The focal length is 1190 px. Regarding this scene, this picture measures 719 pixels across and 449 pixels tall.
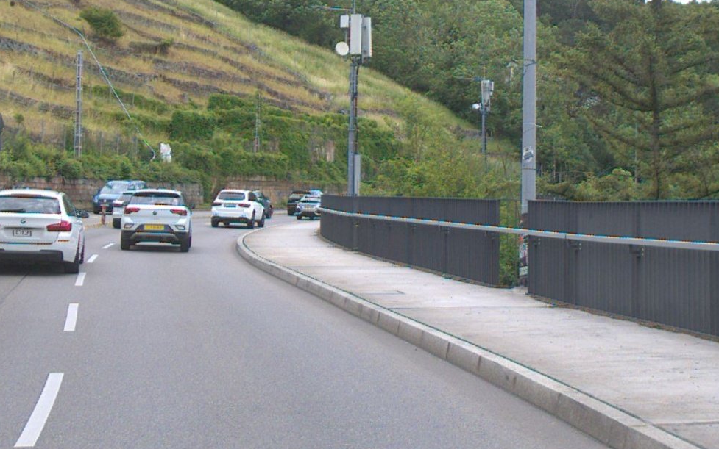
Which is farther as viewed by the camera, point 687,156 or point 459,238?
point 687,156

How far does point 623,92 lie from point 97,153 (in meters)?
45.7

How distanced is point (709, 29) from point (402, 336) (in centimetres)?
2129

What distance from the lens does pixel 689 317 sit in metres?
12.4

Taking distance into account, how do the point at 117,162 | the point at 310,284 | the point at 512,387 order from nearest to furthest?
the point at 512,387 → the point at 310,284 → the point at 117,162

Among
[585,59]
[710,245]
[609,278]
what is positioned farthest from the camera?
[585,59]

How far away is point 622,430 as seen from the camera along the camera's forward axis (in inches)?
294

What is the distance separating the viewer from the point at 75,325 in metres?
13.5

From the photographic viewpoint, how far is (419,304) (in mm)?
15094

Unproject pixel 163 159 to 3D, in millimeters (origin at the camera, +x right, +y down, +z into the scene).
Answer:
(-13179, -4192, 79566)

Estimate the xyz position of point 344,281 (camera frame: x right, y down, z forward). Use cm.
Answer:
(-23, 84, 1862)

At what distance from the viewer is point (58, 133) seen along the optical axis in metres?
66.5

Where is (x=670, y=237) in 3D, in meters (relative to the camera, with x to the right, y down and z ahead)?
(3.27, 0.13, 12.52)

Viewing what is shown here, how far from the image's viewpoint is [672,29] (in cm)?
3101

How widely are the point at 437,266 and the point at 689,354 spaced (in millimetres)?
11513

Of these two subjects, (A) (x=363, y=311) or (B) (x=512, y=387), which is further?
(A) (x=363, y=311)

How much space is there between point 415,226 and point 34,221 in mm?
7343

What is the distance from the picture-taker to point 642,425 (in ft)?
23.9

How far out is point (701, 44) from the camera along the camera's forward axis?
93.6 ft

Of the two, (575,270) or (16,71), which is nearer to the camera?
(575,270)

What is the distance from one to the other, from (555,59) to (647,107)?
3.53m

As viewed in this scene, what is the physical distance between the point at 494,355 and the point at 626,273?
4111 millimetres

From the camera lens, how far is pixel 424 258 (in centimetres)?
2258
